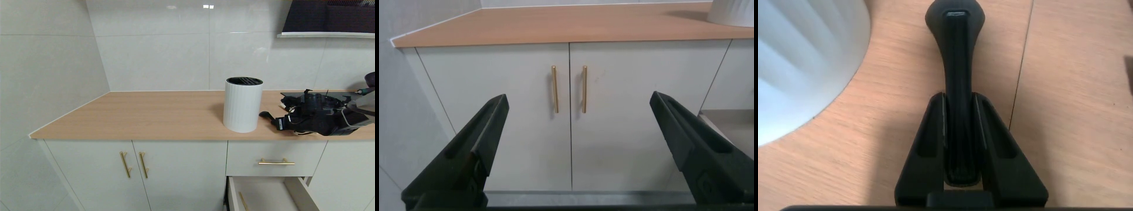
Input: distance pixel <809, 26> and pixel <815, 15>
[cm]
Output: Looks like 0.9 cm.
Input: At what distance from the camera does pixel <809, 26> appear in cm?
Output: 13.0 cm, roughly.
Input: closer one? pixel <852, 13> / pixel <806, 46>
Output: Should be pixel <806, 46>.
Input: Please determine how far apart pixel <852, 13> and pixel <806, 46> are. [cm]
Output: Estimated: 4.7 cm.
